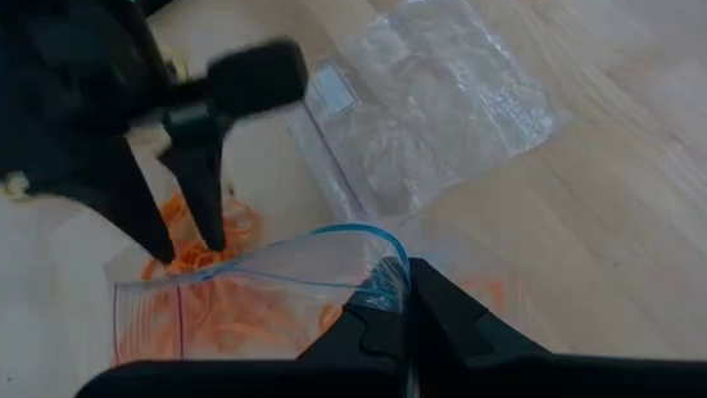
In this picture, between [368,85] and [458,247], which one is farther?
[368,85]

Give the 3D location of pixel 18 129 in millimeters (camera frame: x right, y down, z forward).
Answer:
(-118, -25, 146)

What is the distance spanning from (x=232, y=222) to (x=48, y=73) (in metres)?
0.189

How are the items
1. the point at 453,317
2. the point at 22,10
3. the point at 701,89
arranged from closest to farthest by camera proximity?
the point at 453,317 < the point at 22,10 < the point at 701,89

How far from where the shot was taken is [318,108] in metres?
0.331

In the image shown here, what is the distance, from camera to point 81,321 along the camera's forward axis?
32.3 cm

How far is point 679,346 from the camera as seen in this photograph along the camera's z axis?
0.212 m

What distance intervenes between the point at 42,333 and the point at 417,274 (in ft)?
1.208

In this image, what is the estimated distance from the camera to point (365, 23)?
0.349 m

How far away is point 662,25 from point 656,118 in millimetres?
73

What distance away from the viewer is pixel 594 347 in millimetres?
222

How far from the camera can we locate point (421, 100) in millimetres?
307

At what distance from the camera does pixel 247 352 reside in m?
0.277

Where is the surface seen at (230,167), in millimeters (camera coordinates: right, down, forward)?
(-99, -25, 335)

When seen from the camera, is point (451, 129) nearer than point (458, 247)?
No

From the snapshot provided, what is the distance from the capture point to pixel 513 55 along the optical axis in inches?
11.77

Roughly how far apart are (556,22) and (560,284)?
0.624ft
